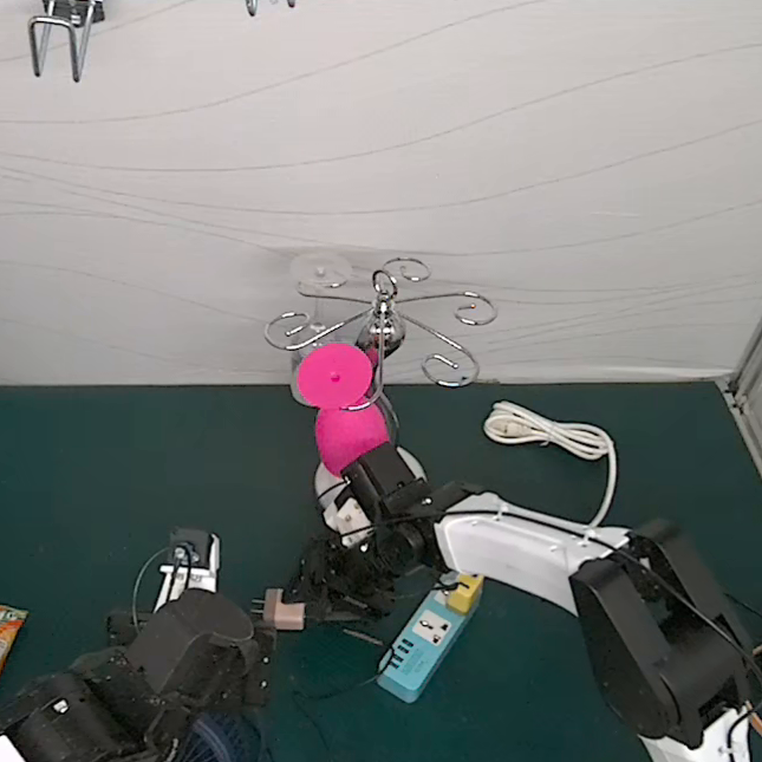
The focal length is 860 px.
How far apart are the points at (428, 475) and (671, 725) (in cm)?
57.0
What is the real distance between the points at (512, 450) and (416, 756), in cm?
44.0
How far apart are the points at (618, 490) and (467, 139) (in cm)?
45.5
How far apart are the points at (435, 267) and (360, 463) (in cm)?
26.5
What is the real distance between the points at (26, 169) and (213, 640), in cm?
69.6
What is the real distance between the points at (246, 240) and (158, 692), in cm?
70.2
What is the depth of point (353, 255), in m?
0.984
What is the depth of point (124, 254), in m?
1.098
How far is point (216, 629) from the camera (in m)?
0.566
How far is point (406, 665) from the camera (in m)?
0.931
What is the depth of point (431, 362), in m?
0.851
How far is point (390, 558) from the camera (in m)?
0.864
